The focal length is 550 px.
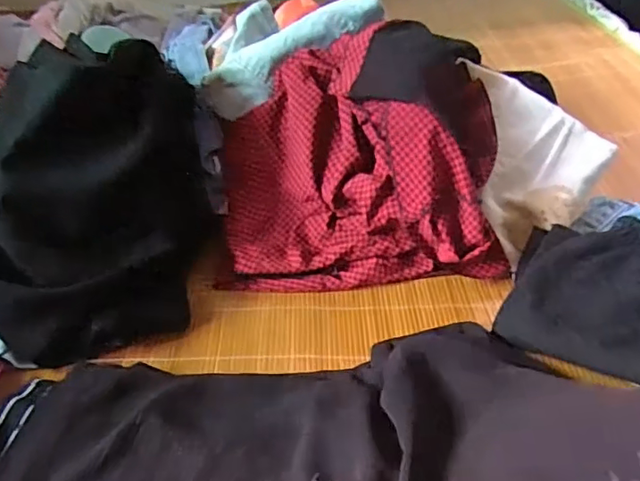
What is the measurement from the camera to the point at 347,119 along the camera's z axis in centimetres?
59.1

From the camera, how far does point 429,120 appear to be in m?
0.51

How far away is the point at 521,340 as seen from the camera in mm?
476

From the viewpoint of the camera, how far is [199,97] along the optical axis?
0.67m

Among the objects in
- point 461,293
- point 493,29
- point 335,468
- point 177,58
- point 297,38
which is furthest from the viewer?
point 493,29

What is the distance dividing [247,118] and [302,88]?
3.10 inches

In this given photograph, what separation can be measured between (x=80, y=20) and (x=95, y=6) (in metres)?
0.08

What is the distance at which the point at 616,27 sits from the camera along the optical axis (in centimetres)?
104.2

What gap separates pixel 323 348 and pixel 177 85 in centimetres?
35.5

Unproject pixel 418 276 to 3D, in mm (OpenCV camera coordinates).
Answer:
(106, 39, 589)

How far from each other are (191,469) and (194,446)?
0.060ft

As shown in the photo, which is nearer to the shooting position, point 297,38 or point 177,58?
point 297,38

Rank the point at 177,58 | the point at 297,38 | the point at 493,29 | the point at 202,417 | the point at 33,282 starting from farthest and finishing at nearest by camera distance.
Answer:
1. the point at 493,29
2. the point at 177,58
3. the point at 297,38
4. the point at 33,282
5. the point at 202,417

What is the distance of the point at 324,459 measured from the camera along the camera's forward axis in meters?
0.41

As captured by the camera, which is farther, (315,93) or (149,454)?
(315,93)

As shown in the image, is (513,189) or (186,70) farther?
(186,70)

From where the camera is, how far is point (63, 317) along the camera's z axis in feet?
1.68

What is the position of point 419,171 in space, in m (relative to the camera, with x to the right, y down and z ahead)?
(0.095, -0.066, 0.522)

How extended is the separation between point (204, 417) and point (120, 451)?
0.07 metres

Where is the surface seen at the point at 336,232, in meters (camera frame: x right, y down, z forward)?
(0.017, -0.009, 0.591)

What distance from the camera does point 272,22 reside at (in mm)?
725

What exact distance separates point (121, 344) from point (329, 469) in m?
0.24

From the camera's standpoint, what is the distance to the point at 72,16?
1038 millimetres
